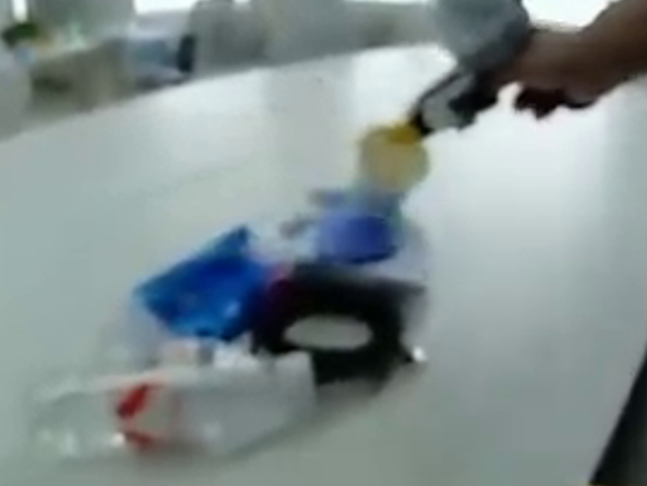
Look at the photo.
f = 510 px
Between pixel (208, 277) and pixel (523, 376), the object deeper in the scene is pixel (208, 277).
The range offset of pixel (236, 34) beyond pixel (196, 434) is 213.8 cm.
From the lens, pixel (109, 152) is about 79.3 cm away.
When pixel (438, 345) and pixel (51, 463) are compared by distance to the camera, the closer is pixel (51, 463).
The distance separating pixel (196, 434) and pixel (236, 34) is roughly 245.9 cm.
Pixel (109, 152) lies at a distance from pixel (51, 463) of about 63.6 cm.
The actual distance between pixel (208, 277) and pixel (438, 345) is close to 18.8 cm.
